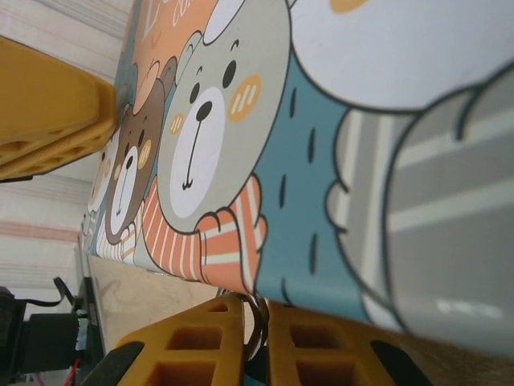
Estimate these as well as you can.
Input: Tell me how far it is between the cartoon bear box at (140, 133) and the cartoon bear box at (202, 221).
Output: roughly 5.6 centimetres
